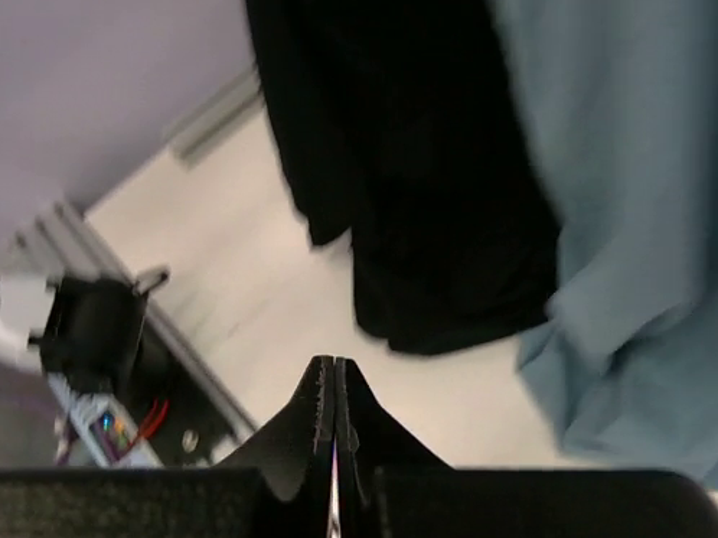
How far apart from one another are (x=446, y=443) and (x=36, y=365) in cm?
33.1

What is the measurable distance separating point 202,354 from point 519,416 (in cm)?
31.1

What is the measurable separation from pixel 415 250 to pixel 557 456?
0.211 metres

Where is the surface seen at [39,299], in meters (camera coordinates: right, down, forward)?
(-0.249, 0.024, 0.429)

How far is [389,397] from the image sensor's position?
0.499 meters

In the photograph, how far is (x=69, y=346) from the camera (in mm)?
418

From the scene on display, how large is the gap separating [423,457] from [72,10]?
65.7cm

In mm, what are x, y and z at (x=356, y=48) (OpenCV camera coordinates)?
(-2, -142, 371)

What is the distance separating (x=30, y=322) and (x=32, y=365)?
0.033 metres

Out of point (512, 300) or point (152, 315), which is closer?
point (512, 300)

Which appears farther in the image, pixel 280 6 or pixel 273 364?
pixel 273 364

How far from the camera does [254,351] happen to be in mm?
555

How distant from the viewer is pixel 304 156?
418 millimetres

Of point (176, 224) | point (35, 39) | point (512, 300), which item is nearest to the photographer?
point (512, 300)

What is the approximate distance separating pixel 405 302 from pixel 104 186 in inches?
18.09

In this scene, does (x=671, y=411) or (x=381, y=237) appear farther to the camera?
(x=381, y=237)

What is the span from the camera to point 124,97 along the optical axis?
67.5 centimetres

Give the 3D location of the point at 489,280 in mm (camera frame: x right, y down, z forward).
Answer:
(112, 10, 490)

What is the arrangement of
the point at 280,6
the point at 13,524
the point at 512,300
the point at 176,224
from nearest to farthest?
1. the point at 13,524
2. the point at 280,6
3. the point at 512,300
4. the point at 176,224

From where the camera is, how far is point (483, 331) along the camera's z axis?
0.483 metres

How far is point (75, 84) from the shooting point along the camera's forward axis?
629 millimetres

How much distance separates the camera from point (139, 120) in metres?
0.705

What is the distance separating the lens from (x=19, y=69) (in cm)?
58.4
